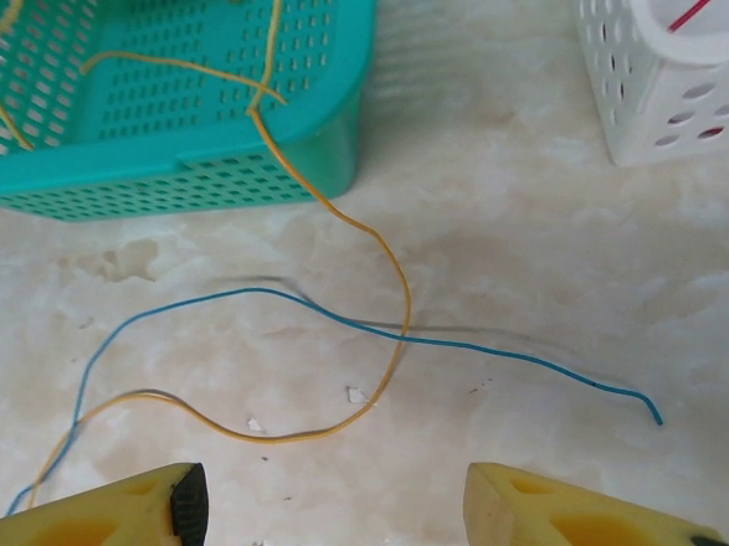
Suppose a fan blew on the teal basket at pixel [126, 161] from the side that faces the centre of the picture. Which way would it get pushed, right or left? Return JSON.
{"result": "left"}
Which side edge, right or left, could the white basket at pixel [658, 81] reach with the shorter sideways trip? Return JSON.
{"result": "right"}
